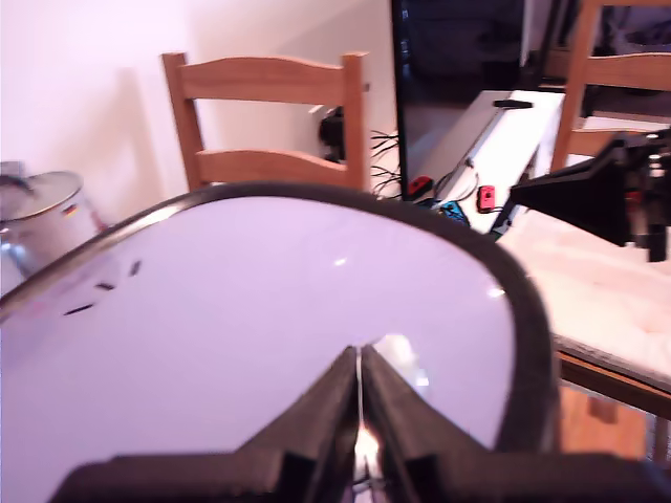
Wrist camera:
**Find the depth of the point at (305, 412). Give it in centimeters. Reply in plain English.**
It's 9 cm away.

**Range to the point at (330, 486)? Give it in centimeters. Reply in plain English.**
Roughly 9 cm.

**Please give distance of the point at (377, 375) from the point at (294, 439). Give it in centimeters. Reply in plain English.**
Somewhere around 3 cm.

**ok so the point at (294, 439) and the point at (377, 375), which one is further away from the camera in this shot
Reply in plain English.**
It's the point at (377, 375).

